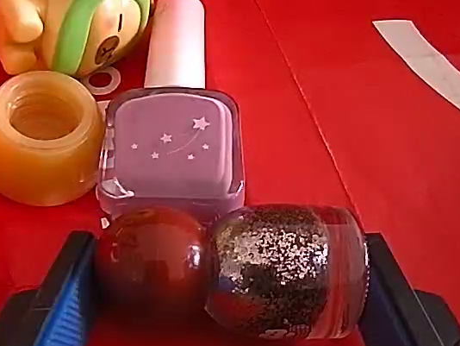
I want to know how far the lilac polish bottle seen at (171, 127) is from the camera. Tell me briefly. Along the camera's viewing axis, the lilac polish bottle seen at (171, 127) is 0.128 meters out.
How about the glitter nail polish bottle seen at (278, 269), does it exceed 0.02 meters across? yes
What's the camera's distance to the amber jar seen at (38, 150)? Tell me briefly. Along the camera's viewing axis, the amber jar seen at (38, 150) is 0.123 meters out.
